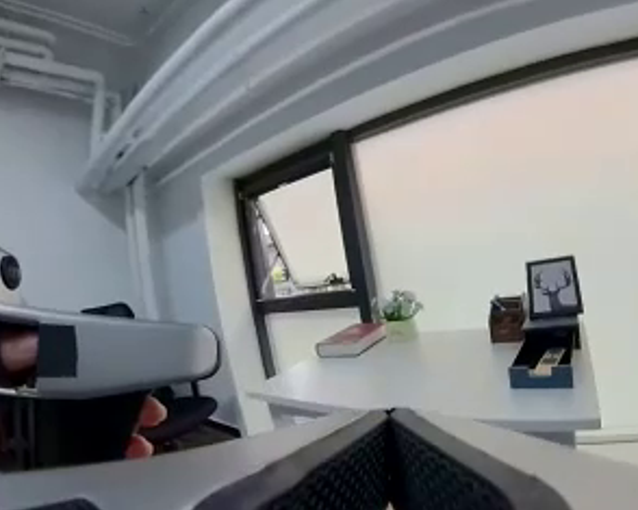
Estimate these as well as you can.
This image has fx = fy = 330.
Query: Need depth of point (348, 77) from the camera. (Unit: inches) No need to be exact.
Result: 53 in.
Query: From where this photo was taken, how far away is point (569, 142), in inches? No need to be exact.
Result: 41 in.
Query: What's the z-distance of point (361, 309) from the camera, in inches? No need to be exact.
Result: 66 in.
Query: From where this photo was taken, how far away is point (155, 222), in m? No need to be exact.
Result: 2.53 m.
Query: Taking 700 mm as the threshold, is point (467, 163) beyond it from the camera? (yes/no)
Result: Yes.
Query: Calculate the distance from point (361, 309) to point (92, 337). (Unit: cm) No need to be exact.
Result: 161 cm.
